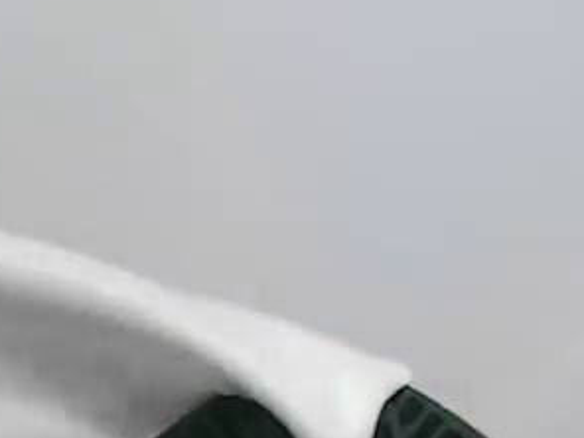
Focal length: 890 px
The camera sees the spot at (425,164) at a depth of 53.6 centimeters.
The spot at (117,146) is at a depth of 54.0 centimeters.
The spot at (425,164) and the spot at (117,146) sit about 18.3 centimeters from each other.
